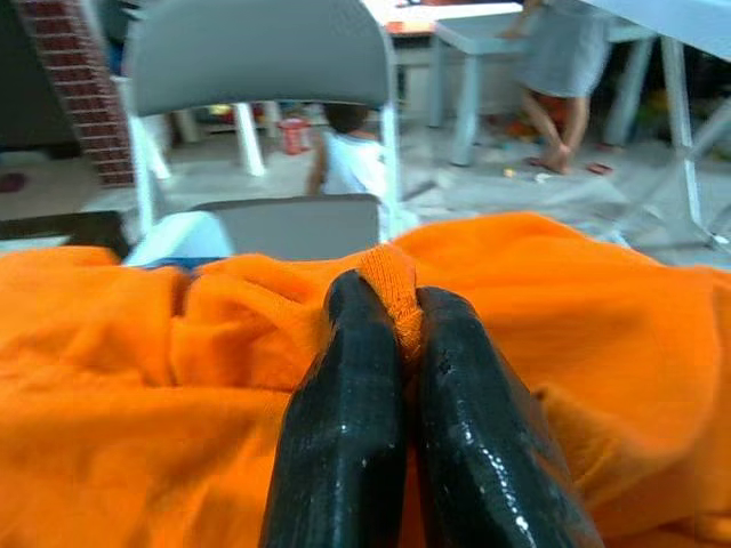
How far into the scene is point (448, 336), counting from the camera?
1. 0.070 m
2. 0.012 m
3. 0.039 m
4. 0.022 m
1
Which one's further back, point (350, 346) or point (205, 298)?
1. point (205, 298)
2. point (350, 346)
1
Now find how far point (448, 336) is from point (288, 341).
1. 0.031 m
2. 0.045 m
2
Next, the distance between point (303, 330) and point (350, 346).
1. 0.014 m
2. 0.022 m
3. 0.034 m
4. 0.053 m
3
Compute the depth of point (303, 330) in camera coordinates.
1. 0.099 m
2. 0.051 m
1
